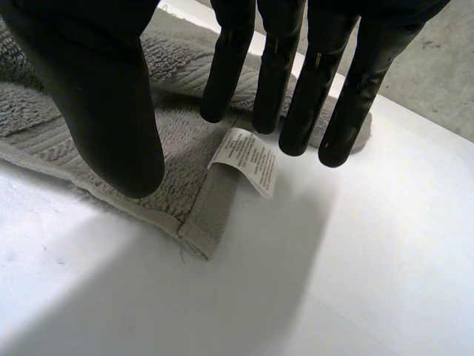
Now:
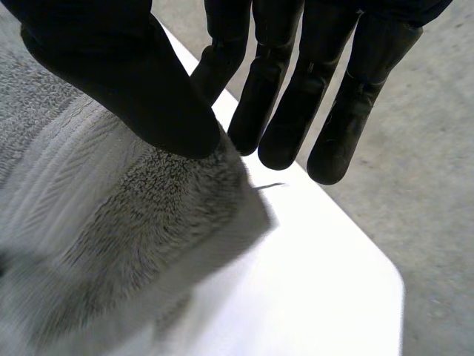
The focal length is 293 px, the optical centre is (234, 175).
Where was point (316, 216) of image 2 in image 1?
[392, 117]
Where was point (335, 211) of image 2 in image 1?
[407, 112]
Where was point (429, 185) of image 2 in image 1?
out of view
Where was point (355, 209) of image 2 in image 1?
[429, 105]
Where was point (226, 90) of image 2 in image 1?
hidden
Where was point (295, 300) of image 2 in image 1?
[418, 198]
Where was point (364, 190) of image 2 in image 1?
[434, 78]
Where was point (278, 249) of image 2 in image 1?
[371, 150]
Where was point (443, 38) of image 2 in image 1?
out of view
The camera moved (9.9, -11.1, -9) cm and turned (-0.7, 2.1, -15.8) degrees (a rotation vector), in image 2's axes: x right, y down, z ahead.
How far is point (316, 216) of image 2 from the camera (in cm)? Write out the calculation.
Match in image 1: (392, 117)
Lens distortion: small
With the camera's turn undone = (392, 117) rotated by (0.7, -2.1, 15.8) degrees = (389, 157)
Disparity in x = 389 - 316 = 73 px
Pixels from centre = 389 - 234 = 155 px
Depth = (focal length * move right - pixels from centre * move ahead) / disparity = (293 * 9.9 - 155 * (-9)) / 73 = (2900.7 - (-1395)) / 73 = 4295.7 / 73 = 58.8 cm
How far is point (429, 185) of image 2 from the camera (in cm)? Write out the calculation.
Match in image 1: out of view, so can't triangulate
Depth by eye: about 55.2 cm
